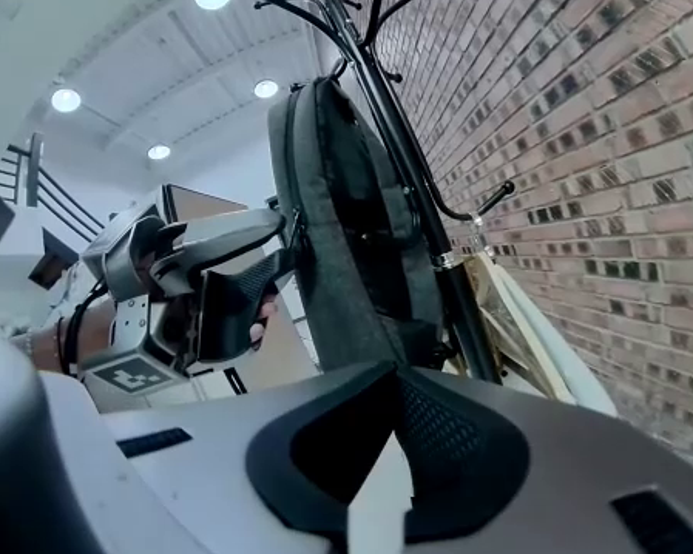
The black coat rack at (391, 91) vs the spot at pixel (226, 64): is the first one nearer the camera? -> Yes
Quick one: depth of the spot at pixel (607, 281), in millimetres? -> About 384mm
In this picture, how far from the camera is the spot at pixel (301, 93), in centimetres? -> About 25.2cm
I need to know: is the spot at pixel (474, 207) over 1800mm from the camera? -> No
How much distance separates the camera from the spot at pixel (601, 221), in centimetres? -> About 34.7cm
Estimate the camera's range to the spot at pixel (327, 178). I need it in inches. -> About 9.9in
